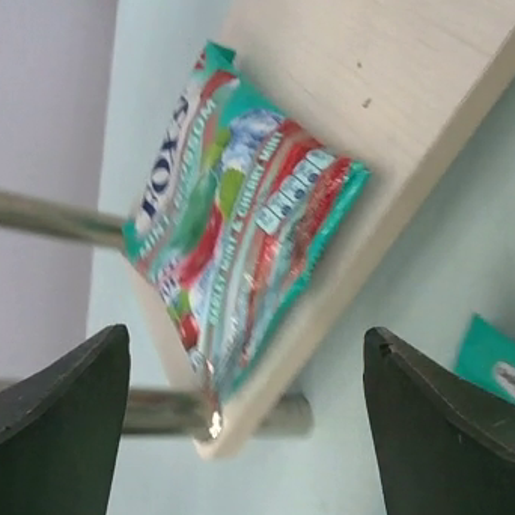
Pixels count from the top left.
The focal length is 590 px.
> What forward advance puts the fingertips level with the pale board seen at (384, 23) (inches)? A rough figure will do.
6
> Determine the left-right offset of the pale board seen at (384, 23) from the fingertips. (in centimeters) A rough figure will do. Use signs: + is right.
+6
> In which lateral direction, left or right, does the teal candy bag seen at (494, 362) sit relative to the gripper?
right
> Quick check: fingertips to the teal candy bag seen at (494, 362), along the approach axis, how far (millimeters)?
36
